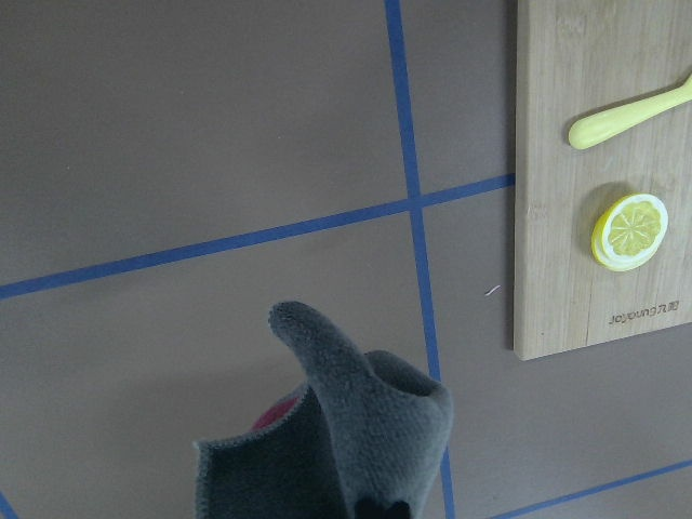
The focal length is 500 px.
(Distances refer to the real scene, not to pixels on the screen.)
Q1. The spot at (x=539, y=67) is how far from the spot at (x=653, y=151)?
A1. The distance is about 12.5 cm.

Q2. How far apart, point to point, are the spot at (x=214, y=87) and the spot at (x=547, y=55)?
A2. I get 22.8 cm.

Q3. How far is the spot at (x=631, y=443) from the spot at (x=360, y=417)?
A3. They're about 52.6 cm apart.

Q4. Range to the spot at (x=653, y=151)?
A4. Around 39.2 cm.

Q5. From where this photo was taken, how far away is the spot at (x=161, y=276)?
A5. Roughly 37.6 cm from the viewpoint.

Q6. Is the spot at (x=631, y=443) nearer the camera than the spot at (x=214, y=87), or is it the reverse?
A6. The spot at (x=214, y=87) is closer.

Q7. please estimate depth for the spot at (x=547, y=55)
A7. That's 34.7 cm.

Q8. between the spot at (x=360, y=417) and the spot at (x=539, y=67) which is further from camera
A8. It's the spot at (x=539, y=67).

